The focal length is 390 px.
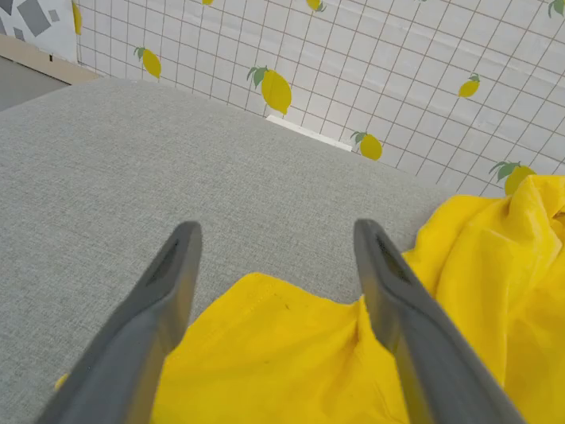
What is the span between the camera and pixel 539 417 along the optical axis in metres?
0.172

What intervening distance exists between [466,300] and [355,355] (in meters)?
0.072

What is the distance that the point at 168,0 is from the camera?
2.866 ft

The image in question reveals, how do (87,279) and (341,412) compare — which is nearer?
(341,412)

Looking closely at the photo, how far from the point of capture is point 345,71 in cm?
84.7

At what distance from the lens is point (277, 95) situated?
92.0cm

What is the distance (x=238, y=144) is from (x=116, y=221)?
0.152 meters

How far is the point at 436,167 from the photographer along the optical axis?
900 mm

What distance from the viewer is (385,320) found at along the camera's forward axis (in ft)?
0.274

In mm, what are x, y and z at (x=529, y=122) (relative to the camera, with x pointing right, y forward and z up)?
(495, 794, 180)

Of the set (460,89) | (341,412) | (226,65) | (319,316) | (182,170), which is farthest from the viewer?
(226,65)

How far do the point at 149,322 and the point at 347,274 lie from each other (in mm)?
192

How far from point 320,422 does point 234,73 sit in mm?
882

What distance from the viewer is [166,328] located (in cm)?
8.2

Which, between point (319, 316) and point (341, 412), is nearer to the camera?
point (341, 412)

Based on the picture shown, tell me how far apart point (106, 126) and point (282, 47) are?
0.621m

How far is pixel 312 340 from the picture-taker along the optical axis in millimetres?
183

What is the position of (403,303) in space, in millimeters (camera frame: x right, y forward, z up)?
(24, 79, -18)

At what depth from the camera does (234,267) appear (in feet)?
0.766

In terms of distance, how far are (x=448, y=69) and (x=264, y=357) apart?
0.784 metres

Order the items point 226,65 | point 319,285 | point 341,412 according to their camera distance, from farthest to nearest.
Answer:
point 226,65 → point 319,285 → point 341,412

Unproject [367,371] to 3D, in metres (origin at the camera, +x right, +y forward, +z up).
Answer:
(0.038, 0.175, -0.071)

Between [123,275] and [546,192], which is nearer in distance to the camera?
[123,275]
